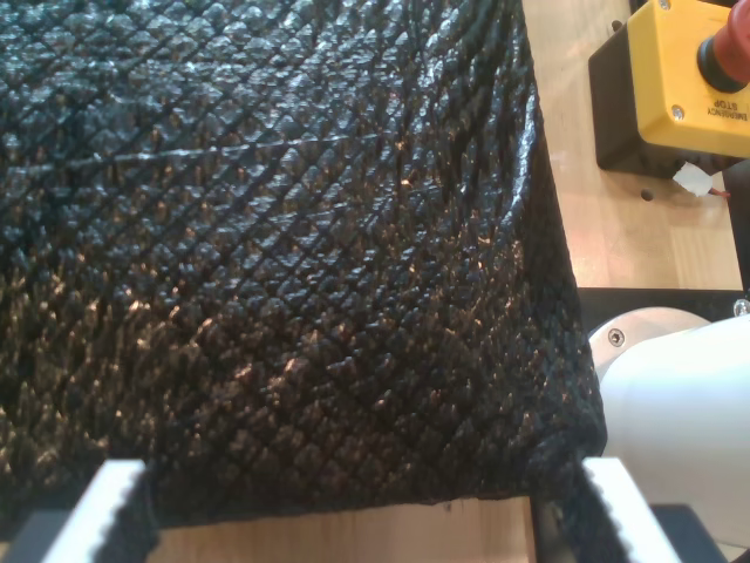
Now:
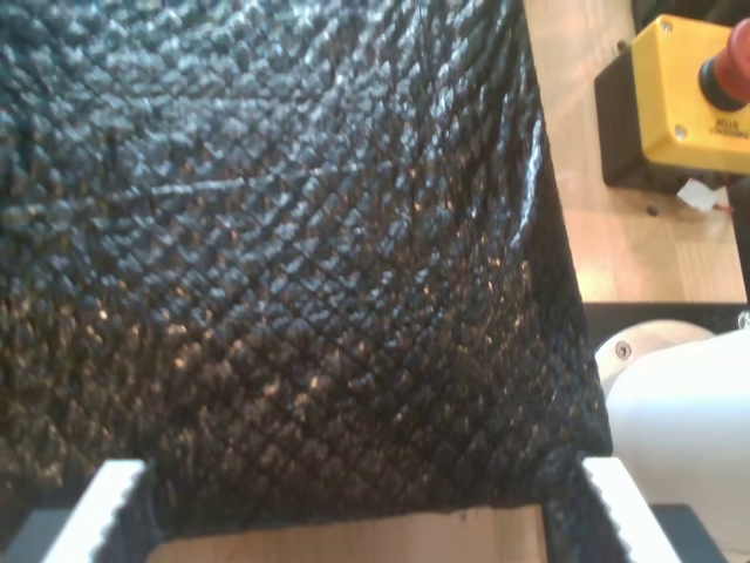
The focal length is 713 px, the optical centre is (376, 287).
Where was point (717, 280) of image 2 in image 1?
[713, 267]
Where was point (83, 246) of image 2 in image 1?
[38, 216]
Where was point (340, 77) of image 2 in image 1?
[322, 43]
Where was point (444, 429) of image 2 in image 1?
[429, 416]
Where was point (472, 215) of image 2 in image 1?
[462, 191]
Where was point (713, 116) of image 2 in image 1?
[711, 97]
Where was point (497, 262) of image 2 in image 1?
[487, 241]
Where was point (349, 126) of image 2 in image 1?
[332, 94]
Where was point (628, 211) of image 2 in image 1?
[622, 196]
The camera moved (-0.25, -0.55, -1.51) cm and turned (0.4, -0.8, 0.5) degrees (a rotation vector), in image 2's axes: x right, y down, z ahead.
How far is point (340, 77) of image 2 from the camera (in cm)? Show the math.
Same point in image 1: (322, 43)
Lens distortion: small
Corrected for the turn = (322, 43) rotated by (-0.4, 0.8, -0.5) degrees = (330, 49)
Parallax in y = 49 - 77 = -28 px
Pixels from centre = 49 - 287 = -238 px
Depth = (focal length · move down - pixels from centre · move ahead) / parallax = (713 · (-0.55) - (-238) · (-1.51)) / (-28) = (-392.15 - 359.38) / (-28) = -751.53 / (-28) = 26.8 cm
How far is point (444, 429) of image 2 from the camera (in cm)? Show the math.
Same point in image 1: (429, 416)
Lens distortion: small
Corrected for the turn = (429, 416) rotated by (-0.4, 0.8, -0.5) degrees = (440, 421)
Parallax in y = 421 - 429 = -8 px, too small to triangulate
Estimated depth ≈ 23.4 cm
